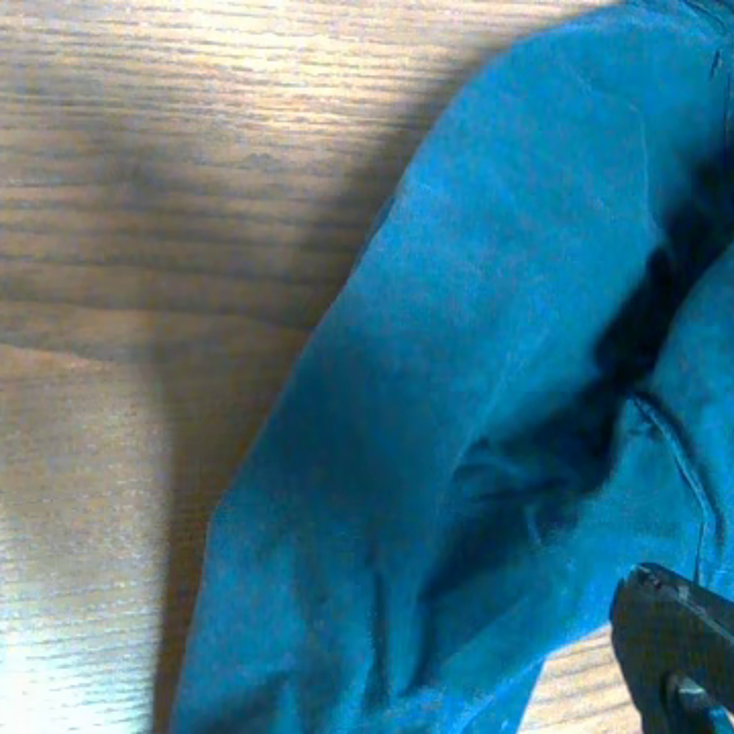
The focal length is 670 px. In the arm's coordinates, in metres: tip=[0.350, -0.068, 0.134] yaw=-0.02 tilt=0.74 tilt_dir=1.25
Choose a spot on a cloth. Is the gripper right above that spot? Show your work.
Cloth: at (559, 243)
Where the gripper would land: (216, 569)
Gap right in the picture ≈ 0.107 m
Gap up in the picture ≈ 0.101 m
Picture right, in the arm's axes = (cos(yaw), sin(yaw)) = (cos(-0.02), sin(-0.02)) = (1.000, -0.020)
Picture up, in the arm's axes = (-sin(yaw), cos(yaw)) = (0.020, 1.000)
Move = gap right × picture right + gap up × picture up = 0.107 × (1.000, -0.020) + 0.101 × (0.020, 1.000) = (0.109, 0.099) m
Target = tip + move = (0.350, -0.068) + (0.109, 0.099) = (0.459, 0.031) m
Length of the move = √(0.109² + 0.099²) = 0.147 m
Lined up (within 0.02 m)? 0.147 ≥ 0.02, so no
